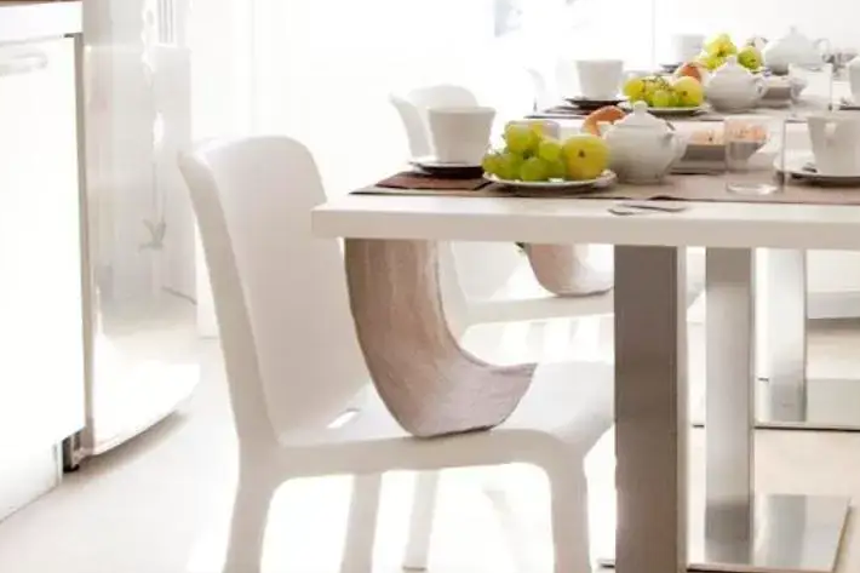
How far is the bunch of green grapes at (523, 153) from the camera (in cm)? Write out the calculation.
Edge pixels: (485, 157), (561, 157)
Actual size ≈ 8.8 cm
Size in the image = 561 - 485 = 76 px
Focal length ≈ 1950 px
Depth = focal length × actual size / size in the image = 1950 × 8.8 / 76 = 225.8 cm
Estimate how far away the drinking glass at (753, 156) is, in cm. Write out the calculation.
Edge pixels: (753, 114), (753, 200)
Actual size ≈ 11.0 cm
Size in the image = 200 - 114 = 86 px
Depth = focal length × actual size / size in the image = 1950 × 11.0 / 86 = 249.4 cm
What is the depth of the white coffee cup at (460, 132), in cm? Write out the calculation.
Edge pixels: (426, 119), (495, 119)
Actual size ≈ 8.5 cm
Size in the image = 495 - 426 = 69 px
Depth = focal length × actual size / size in the image = 1950 × 8.5 / 69 = 240.2 cm
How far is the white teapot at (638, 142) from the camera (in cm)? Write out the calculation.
Edge pixels: (604, 145), (686, 145)
Actual size ≈ 9.8 cm
Size in the image = 686 - 604 = 82 px
Depth = focal length × actual size / size in the image = 1950 × 9.8 / 82 = 233.0 cm
